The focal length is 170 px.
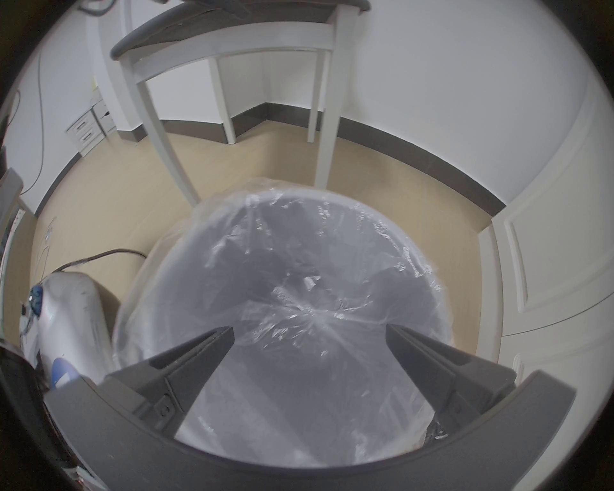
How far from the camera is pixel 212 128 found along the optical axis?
54.0 centimetres

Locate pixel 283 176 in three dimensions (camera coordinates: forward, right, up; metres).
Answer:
(0.502, -0.075, 0.225)

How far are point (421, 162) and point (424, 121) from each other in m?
0.174

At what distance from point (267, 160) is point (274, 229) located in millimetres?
493

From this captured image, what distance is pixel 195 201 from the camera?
384mm

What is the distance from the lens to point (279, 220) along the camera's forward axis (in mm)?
149

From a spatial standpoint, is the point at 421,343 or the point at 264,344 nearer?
the point at 421,343

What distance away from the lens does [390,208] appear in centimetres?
47.0

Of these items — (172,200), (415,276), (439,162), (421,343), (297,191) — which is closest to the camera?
(421,343)

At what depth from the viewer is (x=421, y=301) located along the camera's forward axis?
116 mm

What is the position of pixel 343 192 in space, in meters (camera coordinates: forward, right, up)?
(0.484, 0.110, 0.166)

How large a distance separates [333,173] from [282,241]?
17.84 inches

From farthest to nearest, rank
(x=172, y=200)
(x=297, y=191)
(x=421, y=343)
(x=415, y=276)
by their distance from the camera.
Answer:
(x=172, y=200)
(x=297, y=191)
(x=415, y=276)
(x=421, y=343)

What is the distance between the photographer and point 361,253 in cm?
14.9

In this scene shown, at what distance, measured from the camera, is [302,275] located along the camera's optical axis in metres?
0.181

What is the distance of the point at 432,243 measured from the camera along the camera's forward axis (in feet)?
1.390

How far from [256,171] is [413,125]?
1.993 feet

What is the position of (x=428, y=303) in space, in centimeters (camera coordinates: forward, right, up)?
(11.0, 9.7, -4.5)

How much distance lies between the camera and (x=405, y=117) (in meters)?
0.461

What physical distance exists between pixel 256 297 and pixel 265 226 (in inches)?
3.37

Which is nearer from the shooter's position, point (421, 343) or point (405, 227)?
point (421, 343)

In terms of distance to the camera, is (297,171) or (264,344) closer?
(264,344)

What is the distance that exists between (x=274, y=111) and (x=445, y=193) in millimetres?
858
